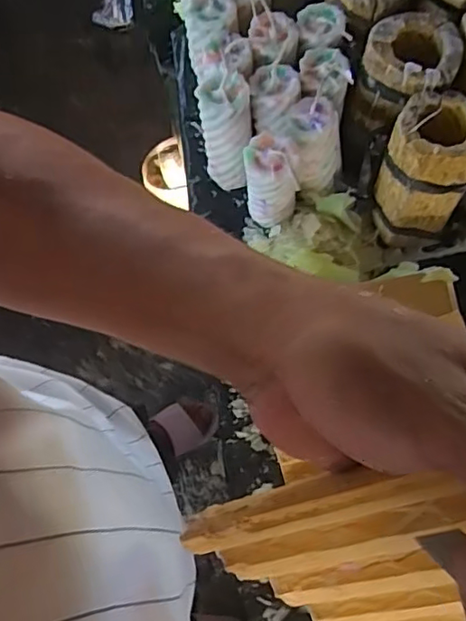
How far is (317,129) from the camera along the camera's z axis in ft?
1.958

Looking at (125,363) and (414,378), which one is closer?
(414,378)

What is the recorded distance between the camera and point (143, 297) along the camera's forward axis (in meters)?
0.245

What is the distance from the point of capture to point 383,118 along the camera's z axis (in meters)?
0.641

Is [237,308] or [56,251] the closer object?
[237,308]

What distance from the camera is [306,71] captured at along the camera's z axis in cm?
62.3

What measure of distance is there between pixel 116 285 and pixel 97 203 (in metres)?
0.039

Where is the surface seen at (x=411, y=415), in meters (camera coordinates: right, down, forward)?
(0.057, 0.033, 0.180)

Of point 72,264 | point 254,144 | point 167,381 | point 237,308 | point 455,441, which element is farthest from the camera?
point 167,381

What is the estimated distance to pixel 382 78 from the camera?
23.72 inches

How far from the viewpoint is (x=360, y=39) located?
0.635 m

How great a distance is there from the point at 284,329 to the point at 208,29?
0.550 meters

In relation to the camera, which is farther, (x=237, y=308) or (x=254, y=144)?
(x=254, y=144)

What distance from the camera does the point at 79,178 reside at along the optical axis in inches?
10.81

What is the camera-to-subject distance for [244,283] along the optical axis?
0.699 ft

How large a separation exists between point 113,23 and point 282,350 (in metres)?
0.817

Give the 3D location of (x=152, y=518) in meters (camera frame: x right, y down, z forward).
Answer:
(-0.044, 0.115, 0.311)

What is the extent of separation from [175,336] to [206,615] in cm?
124.6

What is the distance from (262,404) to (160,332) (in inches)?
2.26

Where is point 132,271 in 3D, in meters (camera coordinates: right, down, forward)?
(-0.043, -0.016, 0.245)

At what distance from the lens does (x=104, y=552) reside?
260 millimetres

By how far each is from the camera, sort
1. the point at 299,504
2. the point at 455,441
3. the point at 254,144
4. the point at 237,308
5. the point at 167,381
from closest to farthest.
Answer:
1. the point at 455,441
2. the point at 237,308
3. the point at 299,504
4. the point at 254,144
5. the point at 167,381

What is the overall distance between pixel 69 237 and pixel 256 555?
0.590 feet
